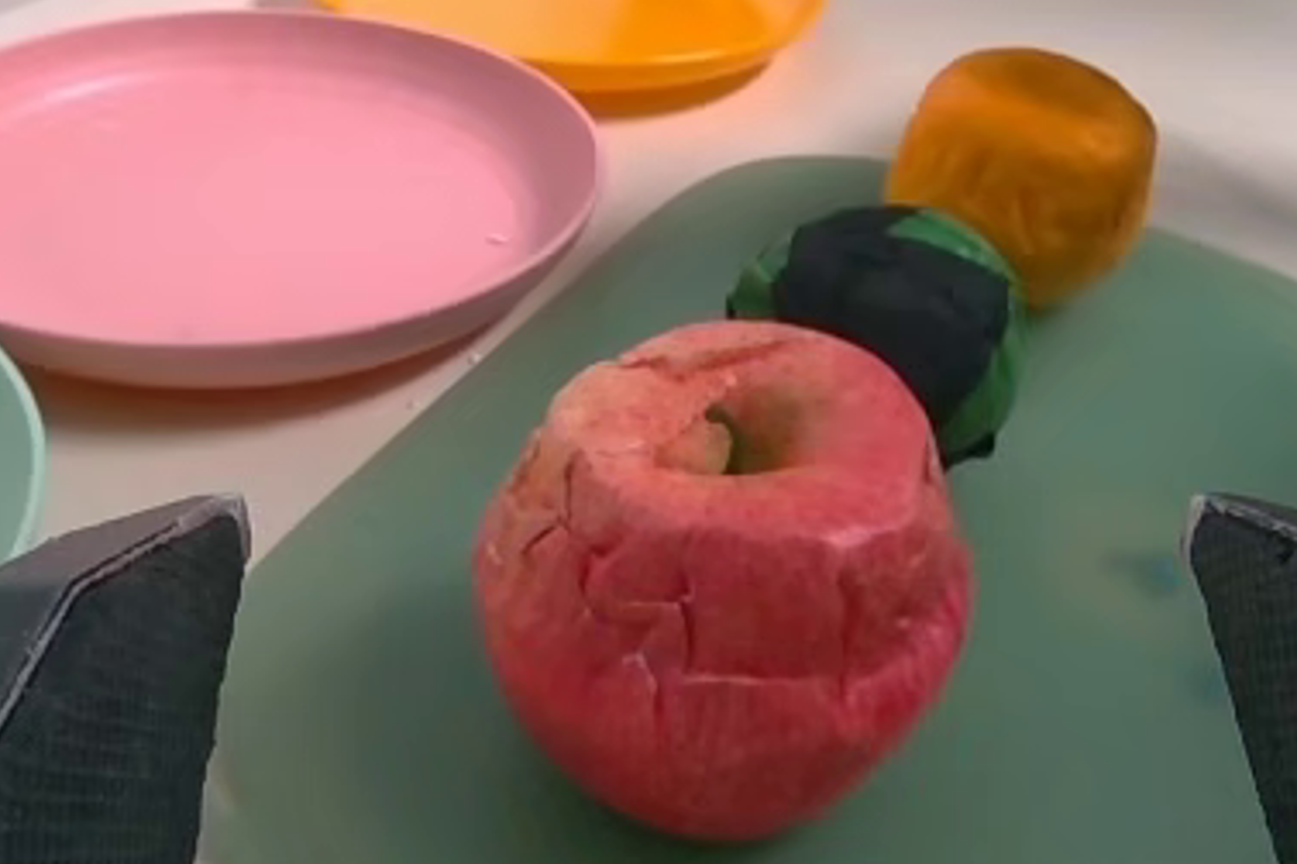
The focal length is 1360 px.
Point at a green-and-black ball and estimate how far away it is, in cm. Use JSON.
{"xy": [906, 283], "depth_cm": 26.7}
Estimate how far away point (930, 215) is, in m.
0.28
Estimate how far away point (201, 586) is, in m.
0.09
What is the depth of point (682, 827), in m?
0.20
